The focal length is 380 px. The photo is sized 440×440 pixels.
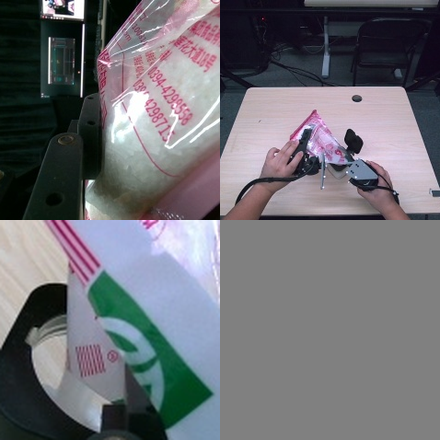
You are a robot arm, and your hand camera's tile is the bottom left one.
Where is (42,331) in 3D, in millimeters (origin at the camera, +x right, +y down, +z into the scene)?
(-25, 1, 144)

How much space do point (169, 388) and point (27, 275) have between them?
23.1 centimetres

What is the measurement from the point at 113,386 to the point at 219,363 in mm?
38

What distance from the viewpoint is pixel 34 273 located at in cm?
29.1

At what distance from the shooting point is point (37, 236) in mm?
328

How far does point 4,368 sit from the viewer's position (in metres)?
0.118

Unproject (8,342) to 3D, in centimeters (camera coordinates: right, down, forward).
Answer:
(-3.3, 0.4, 12.6)

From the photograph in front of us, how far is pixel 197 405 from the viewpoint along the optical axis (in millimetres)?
70

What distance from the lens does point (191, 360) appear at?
7.1 cm

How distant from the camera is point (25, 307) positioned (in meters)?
0.142

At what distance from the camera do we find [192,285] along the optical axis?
7.4 centimetres

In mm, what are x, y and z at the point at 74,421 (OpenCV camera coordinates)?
(-10, 27, 112)

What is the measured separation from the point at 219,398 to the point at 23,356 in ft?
0.242

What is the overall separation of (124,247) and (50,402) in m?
0.057

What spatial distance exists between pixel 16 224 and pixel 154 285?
27.5cm

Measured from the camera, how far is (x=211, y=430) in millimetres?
68

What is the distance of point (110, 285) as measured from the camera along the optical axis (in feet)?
0.260

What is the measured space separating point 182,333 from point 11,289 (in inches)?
8.44
